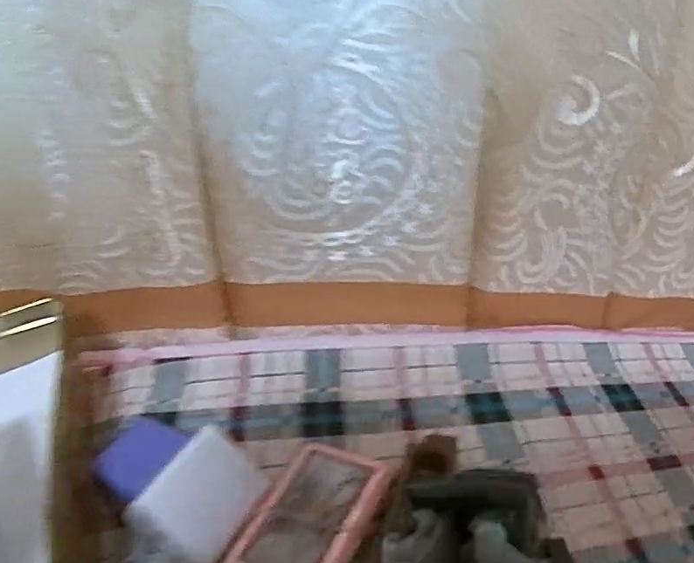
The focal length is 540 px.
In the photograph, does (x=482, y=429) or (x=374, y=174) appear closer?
(x=482, y=429)

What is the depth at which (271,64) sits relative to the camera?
252mm

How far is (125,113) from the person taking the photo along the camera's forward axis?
24.8 cm

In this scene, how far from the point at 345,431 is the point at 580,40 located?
240 mm

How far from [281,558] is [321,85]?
0.694 ft

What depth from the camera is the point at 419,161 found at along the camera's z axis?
280 mm

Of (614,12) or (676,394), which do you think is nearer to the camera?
(614,12)

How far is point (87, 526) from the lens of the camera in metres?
0.17

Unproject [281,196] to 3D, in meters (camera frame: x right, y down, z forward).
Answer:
(-0.037, -0.047, 0.290)

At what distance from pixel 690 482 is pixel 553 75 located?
22.9 cm

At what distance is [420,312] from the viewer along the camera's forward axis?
1.081 feet

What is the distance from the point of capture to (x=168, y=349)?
0.30 meters

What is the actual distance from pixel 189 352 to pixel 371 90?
0.562 feet

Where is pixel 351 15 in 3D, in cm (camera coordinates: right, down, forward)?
(-0.5, -13.0, 23.7)

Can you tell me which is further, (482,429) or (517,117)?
(517,117)

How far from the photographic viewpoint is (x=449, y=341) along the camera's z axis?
0.31 metres

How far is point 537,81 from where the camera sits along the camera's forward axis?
266 mm

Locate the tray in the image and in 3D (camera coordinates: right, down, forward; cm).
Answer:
(59, 523), at (-9.6, 6.7, 14.1)
